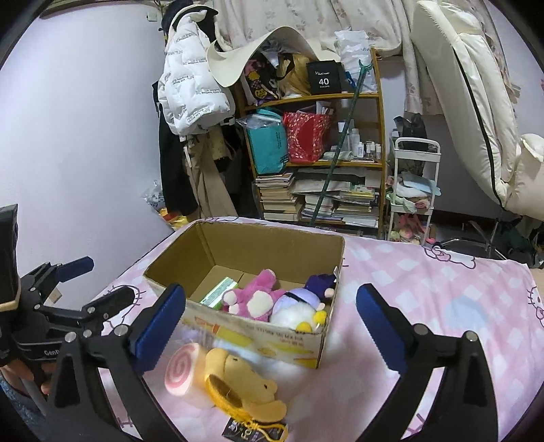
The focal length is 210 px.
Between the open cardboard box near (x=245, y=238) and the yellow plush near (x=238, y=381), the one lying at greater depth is the open cardboard box.
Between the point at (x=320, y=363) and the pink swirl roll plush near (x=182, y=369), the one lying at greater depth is the point at (x=320, y=363).
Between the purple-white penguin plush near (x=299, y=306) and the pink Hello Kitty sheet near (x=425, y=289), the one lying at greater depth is the pink Hello Kitty sheet.
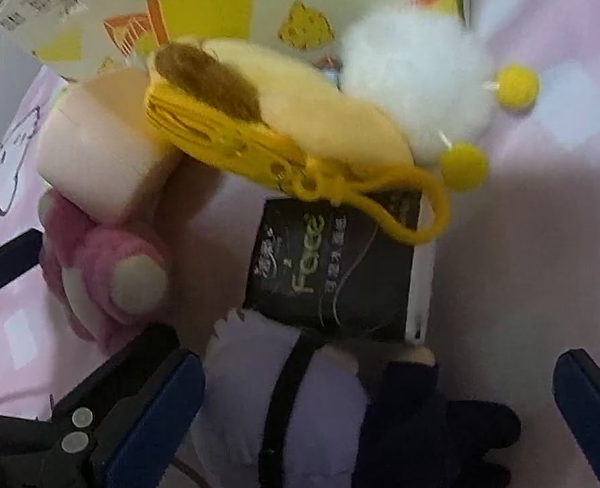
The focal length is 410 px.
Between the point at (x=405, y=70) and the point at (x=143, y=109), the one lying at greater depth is the point at (x=143, y=109).
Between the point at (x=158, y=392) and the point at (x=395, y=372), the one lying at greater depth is the point at (x=395, y=372).
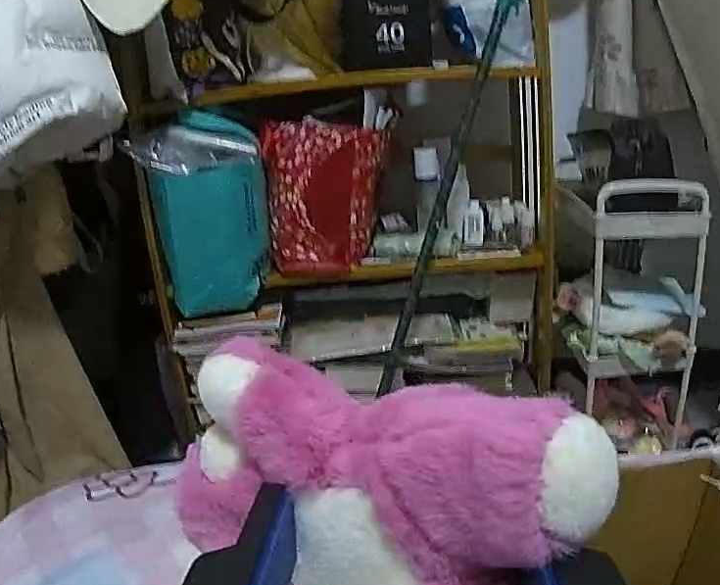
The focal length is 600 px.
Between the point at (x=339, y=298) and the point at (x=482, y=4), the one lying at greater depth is the point at (x=339, y=298).
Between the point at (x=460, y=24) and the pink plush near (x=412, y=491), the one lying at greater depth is the point at (x=460, y=24).
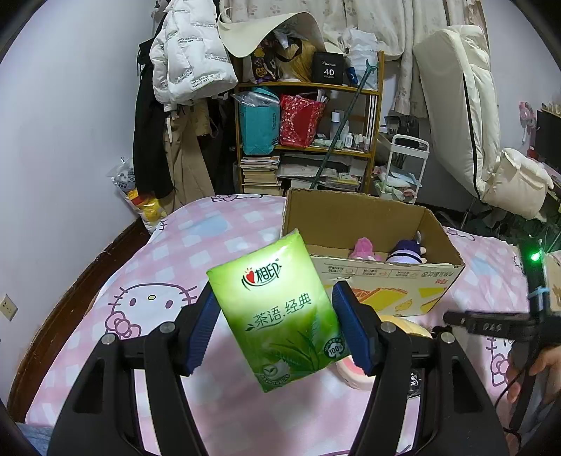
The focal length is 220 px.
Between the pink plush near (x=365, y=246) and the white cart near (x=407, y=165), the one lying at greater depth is the white cart.
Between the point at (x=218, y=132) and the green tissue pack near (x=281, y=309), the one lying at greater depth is the point at (x=218, y=132).
